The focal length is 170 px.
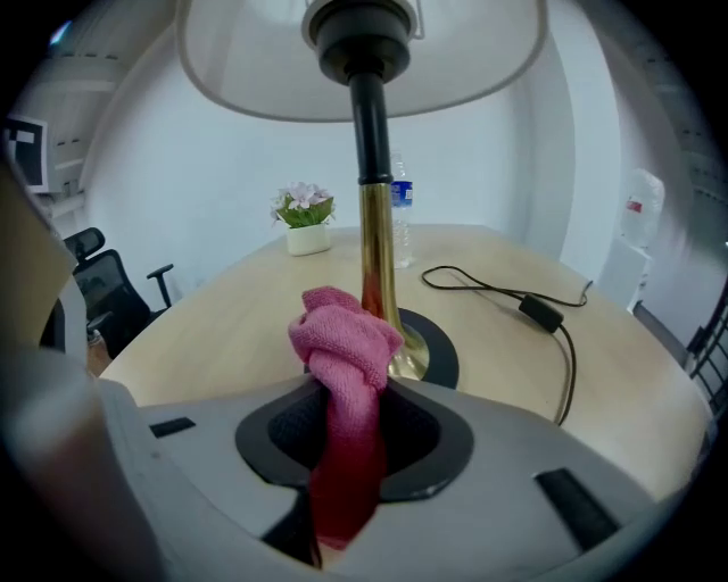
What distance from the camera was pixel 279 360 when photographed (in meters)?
0.17

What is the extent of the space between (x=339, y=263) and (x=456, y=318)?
0.28m

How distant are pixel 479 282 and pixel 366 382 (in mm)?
264

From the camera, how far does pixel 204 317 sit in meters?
0.24

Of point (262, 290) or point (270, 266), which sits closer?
point (262, 290)

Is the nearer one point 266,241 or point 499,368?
point 499,368

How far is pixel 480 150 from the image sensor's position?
568 mm

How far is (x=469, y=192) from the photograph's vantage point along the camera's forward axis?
2.217ft

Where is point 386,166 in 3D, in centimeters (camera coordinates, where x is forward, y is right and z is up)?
(7.1, 1.3, 5.8)

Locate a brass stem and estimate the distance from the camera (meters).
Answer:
(374, 226), 0.084 meters

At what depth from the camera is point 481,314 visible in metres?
0.20

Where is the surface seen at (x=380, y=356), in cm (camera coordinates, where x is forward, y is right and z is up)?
(8.7, 1.1, -3.6)

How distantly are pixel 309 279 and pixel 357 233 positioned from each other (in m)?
0.38

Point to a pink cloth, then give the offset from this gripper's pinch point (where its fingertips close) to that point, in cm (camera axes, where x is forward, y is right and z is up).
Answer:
[340,352], offset (-2.4, -0.3, 2.0)

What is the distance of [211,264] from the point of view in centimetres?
98.4

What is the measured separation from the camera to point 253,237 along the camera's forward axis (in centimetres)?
87.4

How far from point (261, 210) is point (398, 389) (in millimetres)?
1019

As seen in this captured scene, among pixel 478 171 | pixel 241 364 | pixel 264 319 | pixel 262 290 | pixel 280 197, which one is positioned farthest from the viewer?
pixel 478 171

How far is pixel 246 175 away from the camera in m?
0.70
